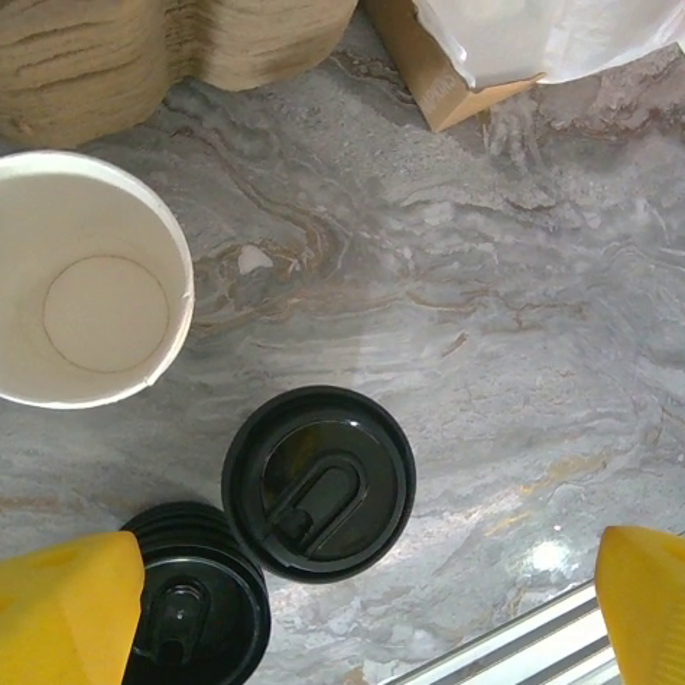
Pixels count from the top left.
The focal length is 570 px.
**A hand sweeping in sideways from the left side of the frame would come level with which one first, the black lid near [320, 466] or the brown pulp cup carrier?**
the brown pulp cup carrier

**Taking horizontal pixel position as a number rising toward the right, does the black lid score higher than the brown pulp cup carrier?**
yes

